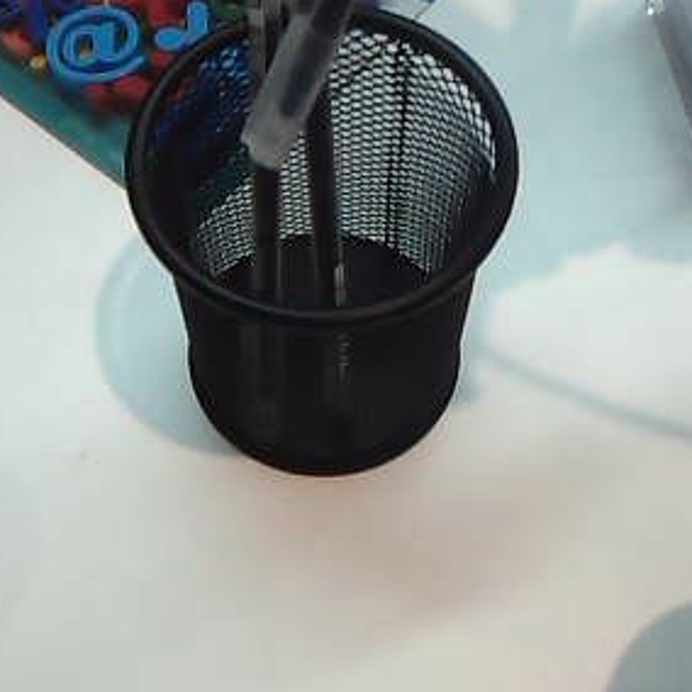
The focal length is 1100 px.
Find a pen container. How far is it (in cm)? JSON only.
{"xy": [322, 369], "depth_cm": 28.1}
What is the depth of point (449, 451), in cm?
32.9
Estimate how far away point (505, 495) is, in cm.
32.3
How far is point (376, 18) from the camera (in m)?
0.271
